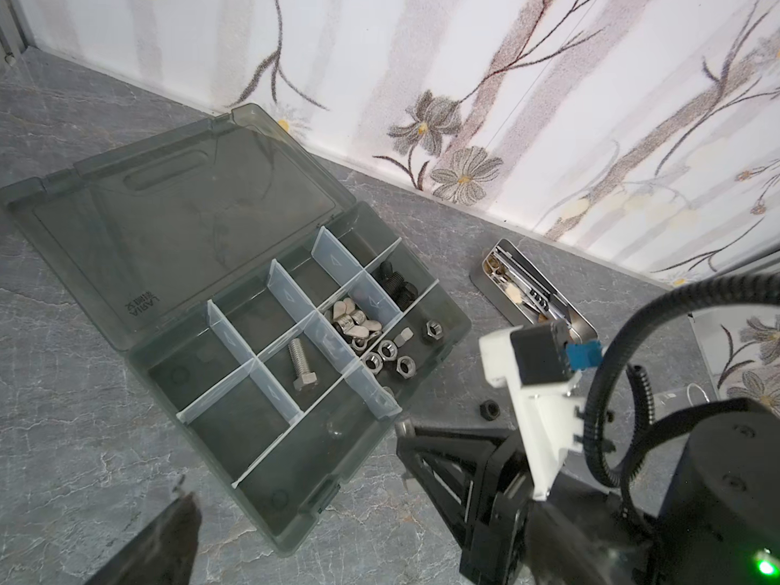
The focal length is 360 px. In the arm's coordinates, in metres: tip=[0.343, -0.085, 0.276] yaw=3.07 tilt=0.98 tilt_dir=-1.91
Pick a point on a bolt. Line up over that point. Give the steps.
Bolt: pixel (306, 380)
Going straight down, the gripper lands at: (251, 508)
Offset right in the picture: about 0.042 m
Offset up in the picture: about 0.104 m
Picture right, in the arm's axes = (cos(yaw), sin(yaw)) = (cos(3.07), sin(3.07)) = (-0.997, 0.072)
Picture up, in the arm's axes = (-sin(yaw), cos(yaw)) = (-0.072, -0.997)
Move = offset right * picture right + offset up * picture up = 0.042 * (-0.997, 0.072) + 0.104 * (-0.072, -0.997) = (-0.049, -0.101) m
Target = tip + move = (0.343, -0.085) + (-0.049, -0.101) = (0.294, -0.186) m
Distance to move = sqrt((-0.049)^2 + (-0.101)^2) = 0.112 m
Lined up already (within 0.02 m)? 0.112 >= 0.02, so no
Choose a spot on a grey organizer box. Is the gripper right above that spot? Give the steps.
Grey organizer box: pixel (206, 241)
Going straight down, the gripper lands at: (251, 508)
Offset right in the picture: about -0.075 m
Offset up in the picture: about 0.244 m
Picture right, in the arm's axes = (cos(yaw), sin(yaw)) = (cos(3.07), sin(3.07)) = (-0.997, 0.072)
Picture up, in the arm's axes = (-sin(yaw), cos(yaw)) = (-0.072, -0.997)
Move = offset right * picture right + offset up * picture up = -0.075 * (-0.997, 0.072) + 0.244 * (-0.072, -0.997) = (0.057, -0.249) m
Target = tip + move = (0.343, -0.085) + (0.057, -0.249) = (0.400, -0.334) m
Distance to move = sqrt(0.057^2 + (-0.249)^2) = 0.255 m
Lined up (within 0.02 m)? 0.255 >= 0.02, so no
